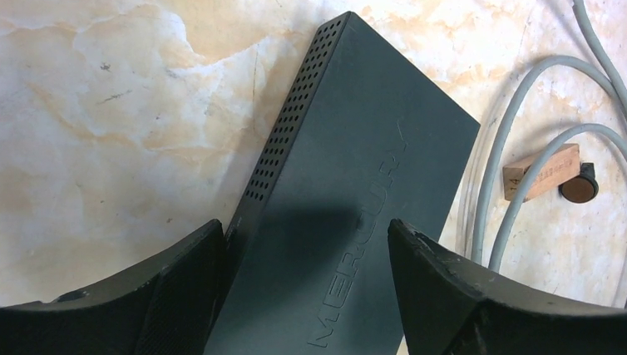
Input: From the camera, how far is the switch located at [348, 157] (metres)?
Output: Around 0.15 m.
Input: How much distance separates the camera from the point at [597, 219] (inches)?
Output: Around 13 in.
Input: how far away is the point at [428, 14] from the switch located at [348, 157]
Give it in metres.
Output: Around 0.11 m.
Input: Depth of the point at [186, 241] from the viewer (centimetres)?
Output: Around 12 cm.
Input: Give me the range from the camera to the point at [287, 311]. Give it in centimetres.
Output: Around 14 cm.
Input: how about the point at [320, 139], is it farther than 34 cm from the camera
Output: No.
